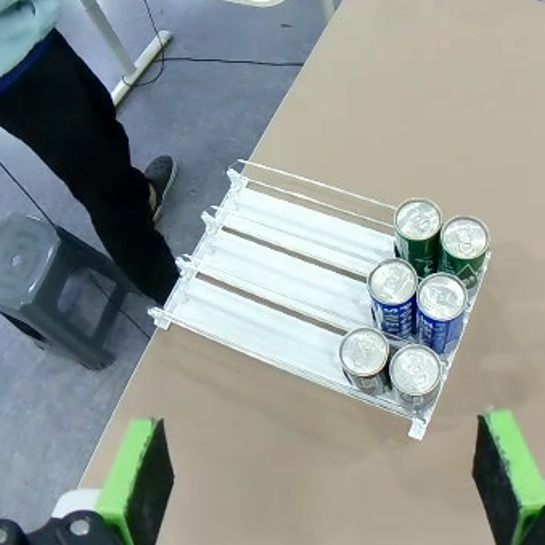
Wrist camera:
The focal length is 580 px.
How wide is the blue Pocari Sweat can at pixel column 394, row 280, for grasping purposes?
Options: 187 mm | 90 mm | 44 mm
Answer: 44 mm
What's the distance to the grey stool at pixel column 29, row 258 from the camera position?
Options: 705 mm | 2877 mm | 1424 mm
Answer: 1424 mm
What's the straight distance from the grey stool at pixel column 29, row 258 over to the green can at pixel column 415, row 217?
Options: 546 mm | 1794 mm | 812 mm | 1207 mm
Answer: 1207 mm
